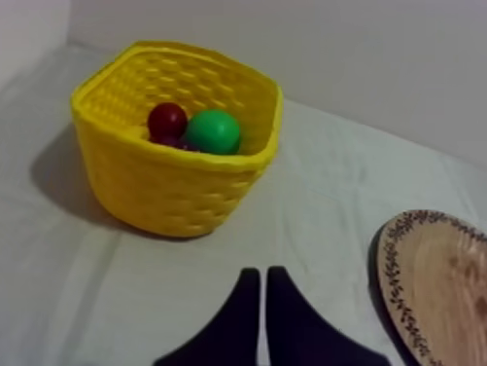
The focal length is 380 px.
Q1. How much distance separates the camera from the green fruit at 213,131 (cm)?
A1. Looks like 41 cm.

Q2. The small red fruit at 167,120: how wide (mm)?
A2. I'd say 46 mm.

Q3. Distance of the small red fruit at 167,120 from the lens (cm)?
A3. Depth: 42 cm.

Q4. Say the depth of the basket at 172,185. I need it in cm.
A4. The camera is 29 cm from the basket at 172,185.

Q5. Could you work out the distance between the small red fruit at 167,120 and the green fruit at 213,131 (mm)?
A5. Somewhere around 58 mm.

